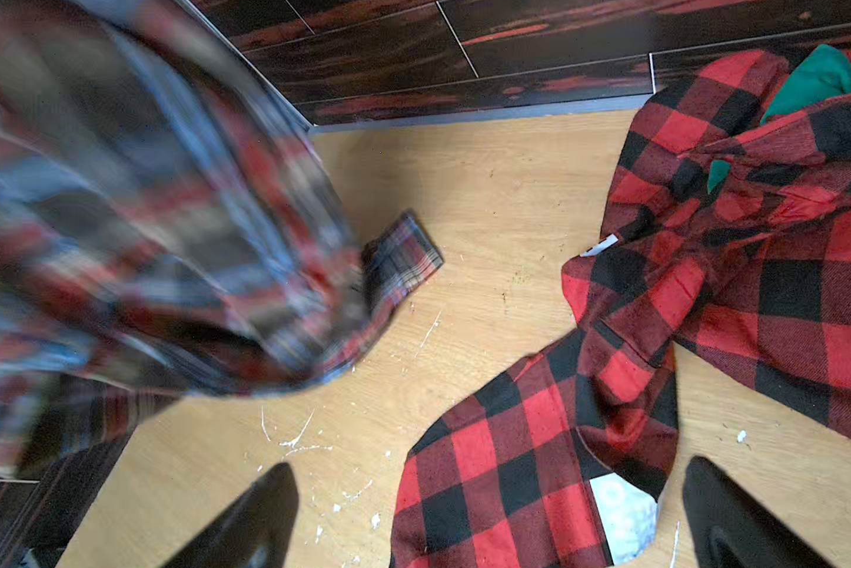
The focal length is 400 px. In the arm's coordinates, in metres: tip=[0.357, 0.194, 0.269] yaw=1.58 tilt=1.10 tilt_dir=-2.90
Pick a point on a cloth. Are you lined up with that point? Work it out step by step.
Cloth: pixel (845, 277)
Going straight down, the gripper lands at: (619, 514)
Error right in the picture ≈ 0.168 m
Error up in the picture ≈ 0.113 m
Picture right, in the arm's axes = (cos(yaw), sin(yaw)) = (cos(1.58), sin(1.58)) = (-0.009, 1.000)
Picture up, in the arm's axes = (-sin(yaw), cos(yaw)) = (-1.000, -0.009)
Move = error right × picture right + error up × picture up = 0.168 × (-0.009, 1.000) + 0.113 × (-1.000, -0.009) = (-0.115, 0.167) m
Goal = tip + move = (0.357, 0.194) + (-0.115, 0.167) = (0.242, 0.361) m
Distance to move = √((-0.115)² + 0.167²) = 0.203 m
Lined up (within 0.02 m)? 0.203 ≥ 0.02, so no
